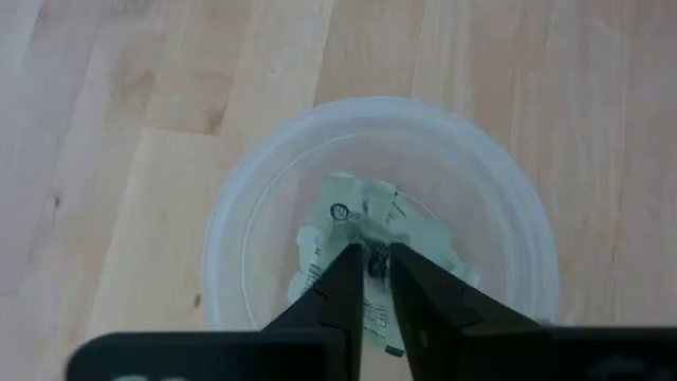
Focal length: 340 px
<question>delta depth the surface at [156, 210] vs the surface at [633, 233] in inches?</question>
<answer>About 1.3in</answer>
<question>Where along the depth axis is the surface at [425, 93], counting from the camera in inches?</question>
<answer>About 6.2in</answer>
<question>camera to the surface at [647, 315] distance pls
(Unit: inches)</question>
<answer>About 5.0in</answer>
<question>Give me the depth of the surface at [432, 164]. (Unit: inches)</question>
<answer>About 5.9in</answer>
